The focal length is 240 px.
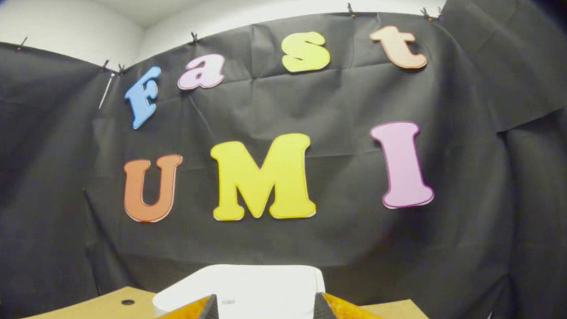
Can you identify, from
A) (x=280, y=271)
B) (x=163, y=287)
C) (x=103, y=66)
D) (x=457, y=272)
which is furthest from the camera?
(x=103, y=66)

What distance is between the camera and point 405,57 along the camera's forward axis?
73.6cm

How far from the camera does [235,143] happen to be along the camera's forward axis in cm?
80.9

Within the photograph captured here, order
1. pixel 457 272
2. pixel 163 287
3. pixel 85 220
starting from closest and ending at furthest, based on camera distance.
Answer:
pixel 457 272
pixel 163 287
pixel 85 220

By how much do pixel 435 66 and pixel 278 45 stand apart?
25.21 inches

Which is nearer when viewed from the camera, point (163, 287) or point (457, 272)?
point (457, 272)

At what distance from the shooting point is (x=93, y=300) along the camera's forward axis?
506mm

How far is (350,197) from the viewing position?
68.3cm

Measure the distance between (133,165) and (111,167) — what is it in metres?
0.138

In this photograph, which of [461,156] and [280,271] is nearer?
[280,271]

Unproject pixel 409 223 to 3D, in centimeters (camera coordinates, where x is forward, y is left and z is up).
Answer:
(61.6, -38.7, -20.4)

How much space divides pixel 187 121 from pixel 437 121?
3.043 feet

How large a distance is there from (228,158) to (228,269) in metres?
0.510

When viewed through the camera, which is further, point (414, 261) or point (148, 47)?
point (148, 47)

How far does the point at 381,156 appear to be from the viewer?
69.0 cm

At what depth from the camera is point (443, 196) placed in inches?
23.90

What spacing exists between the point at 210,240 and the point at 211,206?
131 millimetres

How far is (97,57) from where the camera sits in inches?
40.31

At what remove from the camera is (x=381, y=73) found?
2.491ft

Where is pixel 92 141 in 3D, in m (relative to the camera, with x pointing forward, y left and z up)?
(0.934, 0.980, 0.154)

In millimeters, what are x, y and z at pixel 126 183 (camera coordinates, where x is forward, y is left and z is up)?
(871, 691, -93)

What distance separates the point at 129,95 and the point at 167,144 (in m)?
0.481

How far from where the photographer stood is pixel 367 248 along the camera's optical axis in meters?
0.630
